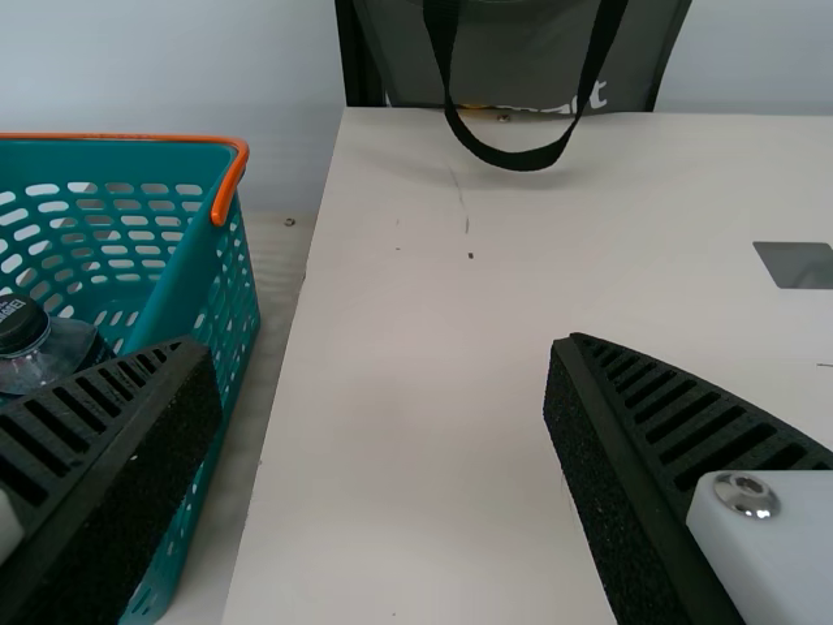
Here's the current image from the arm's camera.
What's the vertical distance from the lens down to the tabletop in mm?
284
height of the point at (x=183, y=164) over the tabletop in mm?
22
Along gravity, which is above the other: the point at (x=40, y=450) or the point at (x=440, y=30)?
point at (x=40, y=450)
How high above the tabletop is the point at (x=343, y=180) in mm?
0
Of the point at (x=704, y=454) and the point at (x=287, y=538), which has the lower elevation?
point at (x=287, y=538)
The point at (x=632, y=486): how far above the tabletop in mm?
208
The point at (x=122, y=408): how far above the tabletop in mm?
203
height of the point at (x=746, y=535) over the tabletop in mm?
221
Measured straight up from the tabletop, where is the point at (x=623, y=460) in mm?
205
